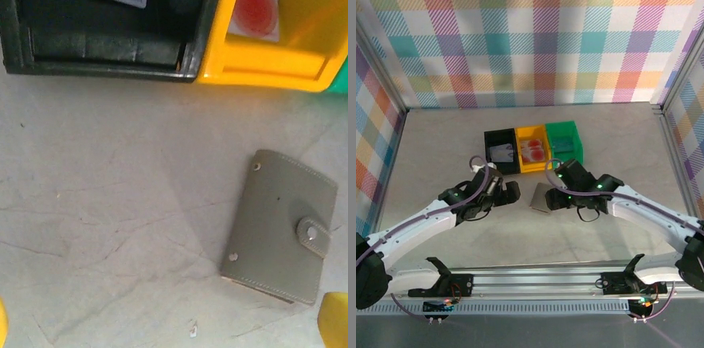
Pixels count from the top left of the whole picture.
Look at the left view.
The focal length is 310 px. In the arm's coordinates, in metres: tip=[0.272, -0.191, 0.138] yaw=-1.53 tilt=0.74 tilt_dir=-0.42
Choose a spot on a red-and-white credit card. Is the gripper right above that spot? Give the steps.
Red-and-white credit card: at (256, 15)
Where the gripper would land: (92, 280)
Gap right in the picture: about 0.133 m
Gap up in the picture: about 0.220 m
Picture right, in the arm's axes = (cos(yaw), sin(yaw)) = (cos(-1.53), sin(-1.53)) = (0.041, -0.999)
Picture up, in the arm's axes = (-sin(yaw), cos(yaw)) = (0.999, 0.041)
Move = gap right * picture right + gap up * picture up = 0.133 * (0.041, -0.999) + 0.220 * (0.999, 0.041) = (0.225, -0.124) m
New position = tip + move = (0.272, -0.191) + (0.225, -0.124) = (0.497, -0.315) m
Distance to move = sqrt(0.225^2 + (-0.124)^2) = 0.257 m
Lined up (within 0.02 m)? 0.257 >= 0.02, so no
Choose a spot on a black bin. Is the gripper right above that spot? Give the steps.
Black bin: at (100, 45)
Where the gripper would land: (92, 280)
Gap right in the picture: about -0.007 m (measured parallel to the ground, though from here the point appears right of the landing spot)
Gap up in the picture: about 0.137 m
Picture right, in the arm's axes = (cos(yaw), sin(yaw)) = (cos(-1.53), sin(-1.53)) = (0.041, -0.999)
Picture up, in the arm's axes = (-sin(yaw), cos(yaw)) = (0.999, 0.041)
Move = gap right * picture right + gap up * picture up = -0.007 * (0.041, -0.999) + 0.137 * (0.999, 0.041) = (0.137, 0.013) m
New position = tip + move = (0.272, -0.191) + (0.137, 0.013) = (0.409, -0.178) m
Distance to move = sqrt(0.137^2 + 0.013^2) = 0.138 m
Lined up (within 0.02 m)? 0.138 >= 0.02, so no
